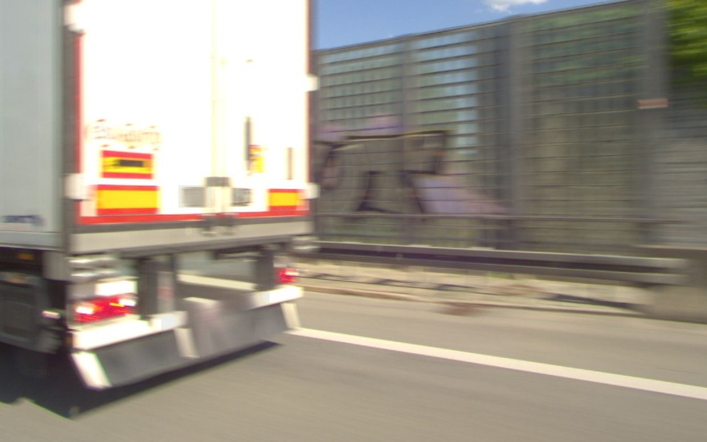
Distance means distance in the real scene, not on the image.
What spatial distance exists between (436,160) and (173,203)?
7143 millimetres

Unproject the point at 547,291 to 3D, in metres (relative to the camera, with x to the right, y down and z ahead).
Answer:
(2.90, 1.01, 8.38)

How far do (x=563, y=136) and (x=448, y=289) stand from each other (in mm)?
3173

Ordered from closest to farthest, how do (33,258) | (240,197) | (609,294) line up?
(240,197) → (33,258) → (609,294)

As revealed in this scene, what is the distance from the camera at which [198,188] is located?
335 cm

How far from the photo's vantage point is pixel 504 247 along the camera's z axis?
977 cm

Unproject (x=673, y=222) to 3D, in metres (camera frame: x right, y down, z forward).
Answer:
(4.54, 0.03, 7.88)

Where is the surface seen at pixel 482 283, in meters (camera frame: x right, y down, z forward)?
(1.95, 0.91, 8.48)

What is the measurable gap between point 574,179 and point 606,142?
0.71 m

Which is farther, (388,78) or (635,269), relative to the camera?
(388,78)

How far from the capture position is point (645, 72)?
8466 millimetres

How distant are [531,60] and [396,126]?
2622mm

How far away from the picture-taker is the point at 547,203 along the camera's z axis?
29.3 ft

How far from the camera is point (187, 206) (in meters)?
3.26

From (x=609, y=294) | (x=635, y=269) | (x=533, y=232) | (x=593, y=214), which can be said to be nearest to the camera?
(x=635, y=269)

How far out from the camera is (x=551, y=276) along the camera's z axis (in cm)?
767

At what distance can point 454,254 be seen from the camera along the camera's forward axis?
27.4ft

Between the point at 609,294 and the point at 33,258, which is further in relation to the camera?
the point at 609,294

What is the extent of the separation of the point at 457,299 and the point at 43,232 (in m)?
5.64

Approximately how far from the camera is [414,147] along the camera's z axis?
1013 cm

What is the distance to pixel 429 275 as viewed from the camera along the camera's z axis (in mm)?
9870

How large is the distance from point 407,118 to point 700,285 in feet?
17.5

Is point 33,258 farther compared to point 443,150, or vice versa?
point 443,150
